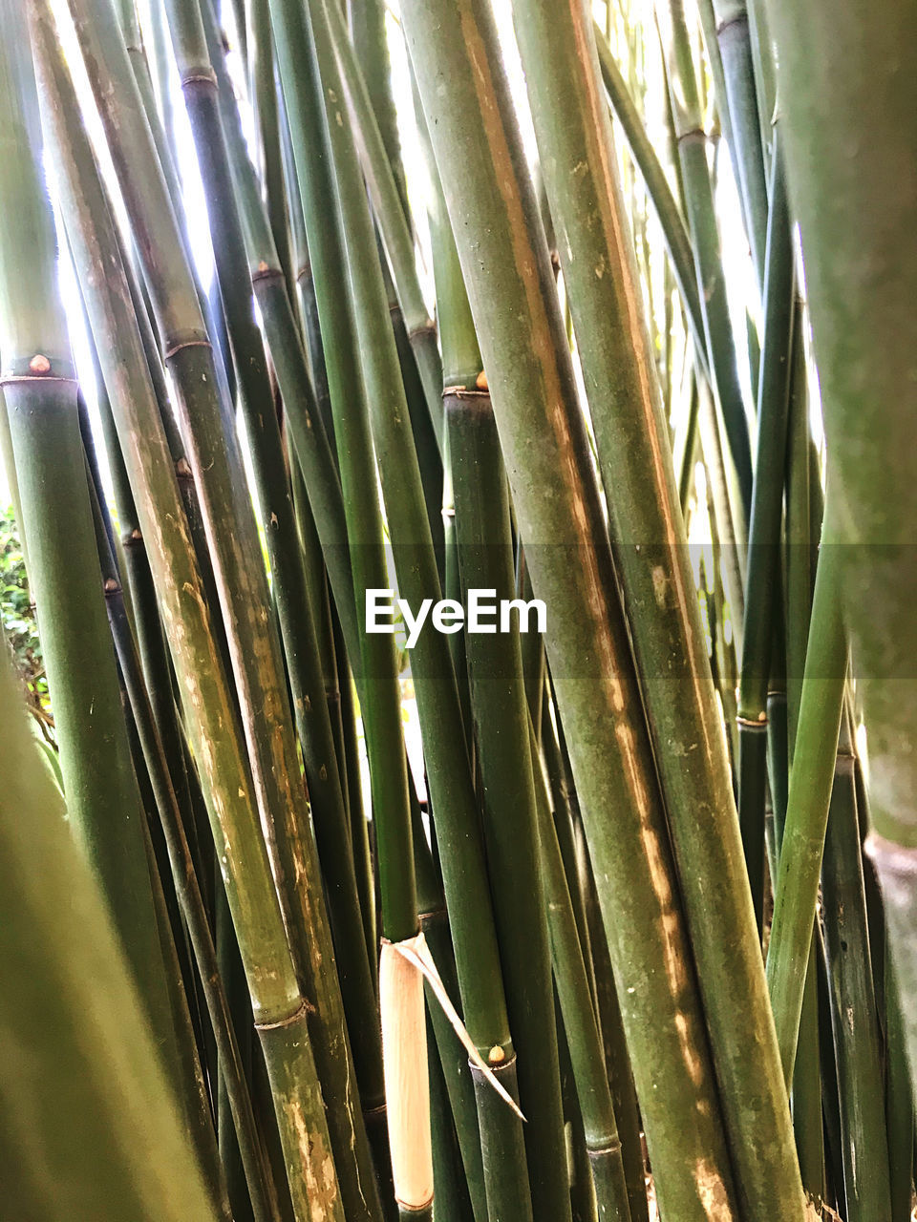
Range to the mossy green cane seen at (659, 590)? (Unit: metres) 0.572
